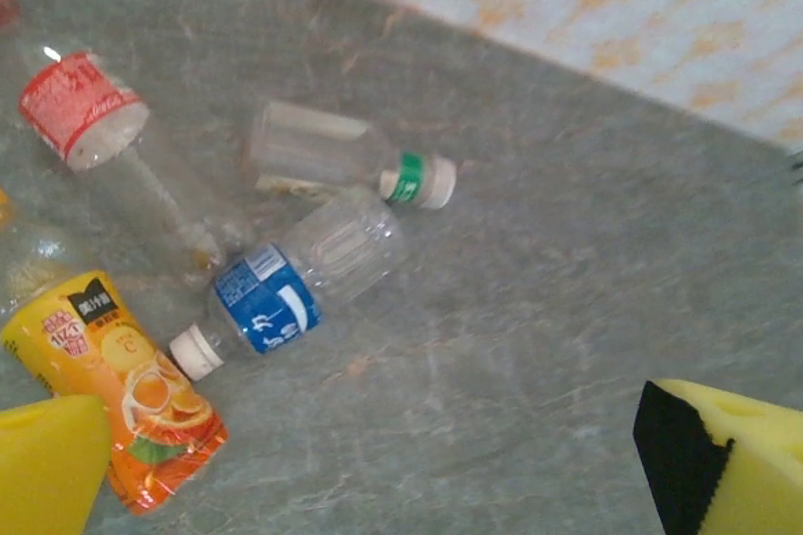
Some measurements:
Prompt: Would the orange bottle at (x=59, y=314) appear on the left or right if this photo were shown mirrored?
[a] left [b] right
Response: [b] right

Prompt: Which of the white cap at (x=194, y=352) or the orange bottle at (x=59, y=314) does not have the other one to its right, from the camera's view?
[a] the white cap [b] the orange bottle
Response: [a] the white cap

Prompt: If a sheet were pulled sideways across the picture so it covered the orange-label bottle at (x=74, y=337) before the white-capped bottle at (x=274, y=296), which side would it come from, left or right?
[a] right [b] left
Response: [b] left

Prompt: To find the white-capped bottle at (x=274, y=296) in a copy of this photo flipped top-to-bottom, should you look on the right or left?
[a] left [b] right
Response: [a] left

Prompt: Which way should the orange-label bottle at (x=74, y=337) slide to get farther from the centre of the photo, right or left?
[a] left [b] right
Response: [a] left

Prompt: Would pulling the white cap at (x=194, y=352) to the right bring it closer to the centre of the photo?
[a] no [b] yes
Response: [b] yes

